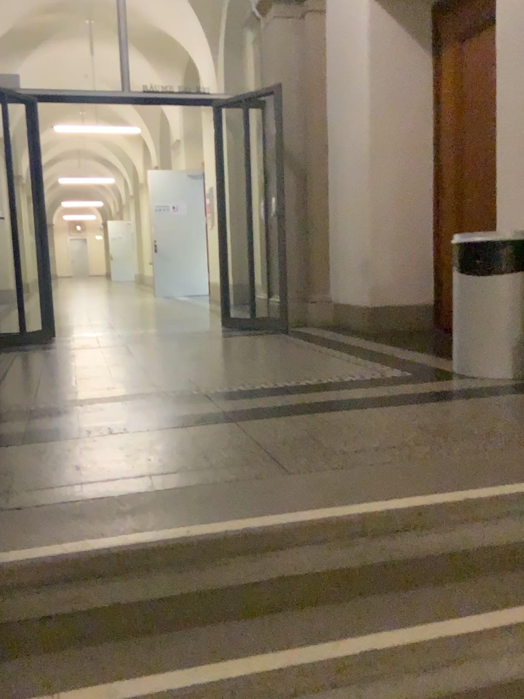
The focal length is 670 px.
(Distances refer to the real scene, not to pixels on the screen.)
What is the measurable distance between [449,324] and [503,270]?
414mm

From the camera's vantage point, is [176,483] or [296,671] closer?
[296,671]

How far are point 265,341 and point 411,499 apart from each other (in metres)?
3.13

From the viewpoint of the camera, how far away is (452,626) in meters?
1.44

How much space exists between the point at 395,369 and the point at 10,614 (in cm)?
246

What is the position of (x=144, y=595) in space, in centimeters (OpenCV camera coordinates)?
(-27, 57, 158)

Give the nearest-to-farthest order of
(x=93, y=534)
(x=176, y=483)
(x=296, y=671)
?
(x=296, y=671)
(x=93, y=534)
(x=176, y=483)

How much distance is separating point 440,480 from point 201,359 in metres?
2.38

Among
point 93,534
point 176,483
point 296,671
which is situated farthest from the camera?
point 176,483

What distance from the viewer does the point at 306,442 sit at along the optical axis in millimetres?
2303

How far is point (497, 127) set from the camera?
144 inches

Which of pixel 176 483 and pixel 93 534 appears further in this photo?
pixel 176 483

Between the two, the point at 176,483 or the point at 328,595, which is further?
the point at 176,483

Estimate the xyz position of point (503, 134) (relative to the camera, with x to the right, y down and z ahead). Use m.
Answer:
(1.31, -1.16, 3.63)

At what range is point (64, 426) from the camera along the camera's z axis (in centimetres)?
262

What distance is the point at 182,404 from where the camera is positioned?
2.94 metres

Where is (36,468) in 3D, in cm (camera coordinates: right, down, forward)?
(-71, 37, 210)

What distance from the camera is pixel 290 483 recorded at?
6.19 ft

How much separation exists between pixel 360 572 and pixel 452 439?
0.75 metres

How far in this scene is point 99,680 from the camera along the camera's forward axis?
1.29 meters

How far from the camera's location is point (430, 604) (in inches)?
60.1

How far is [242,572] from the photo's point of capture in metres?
1.64

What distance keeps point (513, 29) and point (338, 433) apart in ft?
8.00
